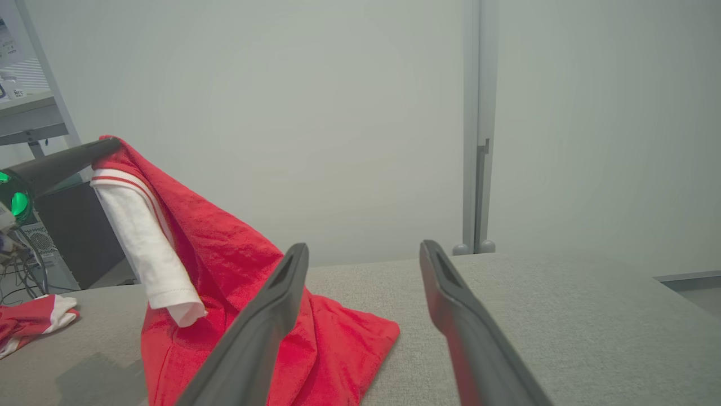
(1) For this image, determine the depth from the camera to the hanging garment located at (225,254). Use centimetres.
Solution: about 27.4cm
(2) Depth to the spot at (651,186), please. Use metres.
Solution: about 0.628m
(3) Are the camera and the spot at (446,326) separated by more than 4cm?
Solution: yes
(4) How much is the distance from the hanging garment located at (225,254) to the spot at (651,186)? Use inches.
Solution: about 35.5in
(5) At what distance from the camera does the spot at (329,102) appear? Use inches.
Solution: about 24.4in
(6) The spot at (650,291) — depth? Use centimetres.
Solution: about 30.5cm
